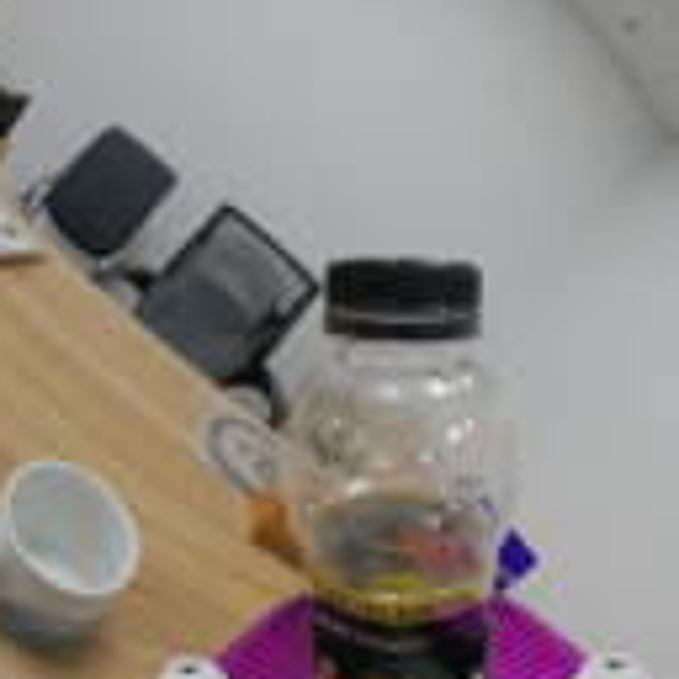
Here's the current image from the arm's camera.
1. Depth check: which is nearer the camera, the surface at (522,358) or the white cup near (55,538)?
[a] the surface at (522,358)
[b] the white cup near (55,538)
[b] the white cup near (55,538)
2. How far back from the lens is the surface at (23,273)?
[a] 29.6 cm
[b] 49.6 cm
[b] 49.6 cm
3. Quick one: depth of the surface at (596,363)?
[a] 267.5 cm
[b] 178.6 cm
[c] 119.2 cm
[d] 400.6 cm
[c] 119.2 cm
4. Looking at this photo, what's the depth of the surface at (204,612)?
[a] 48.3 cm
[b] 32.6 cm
[b] 32.6 cm
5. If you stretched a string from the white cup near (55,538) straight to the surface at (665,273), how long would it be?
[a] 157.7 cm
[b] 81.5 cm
[a] 157.7 cm
